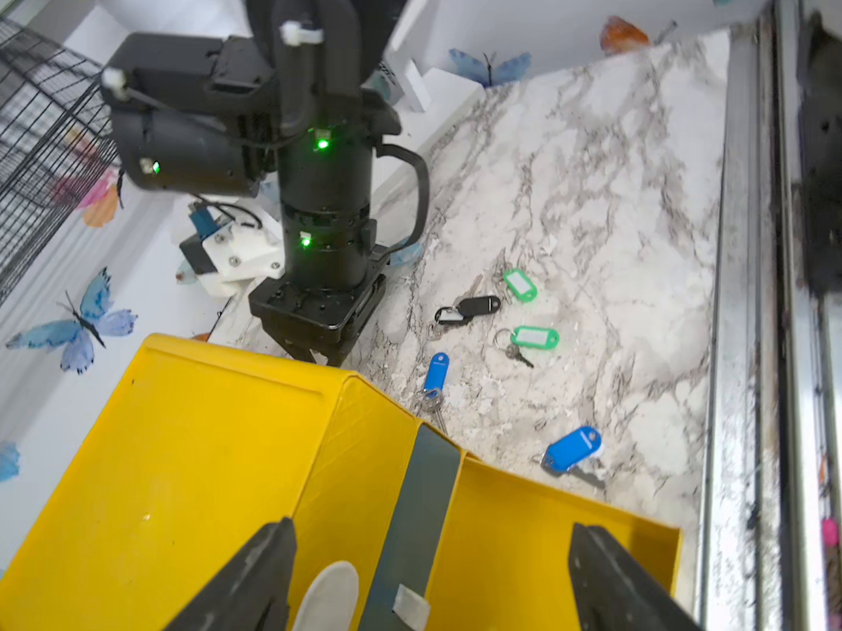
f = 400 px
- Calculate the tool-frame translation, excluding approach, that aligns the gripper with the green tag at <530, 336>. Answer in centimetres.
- Right by 10.2 centimeters, down by 10.9 centimeters.
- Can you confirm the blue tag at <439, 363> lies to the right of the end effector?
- Yes.
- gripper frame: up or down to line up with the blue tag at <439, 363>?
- Down.
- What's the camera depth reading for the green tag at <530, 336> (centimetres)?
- 39.6 centimeters.
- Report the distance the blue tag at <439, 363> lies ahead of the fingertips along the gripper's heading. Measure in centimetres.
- 29.9 centimeters.
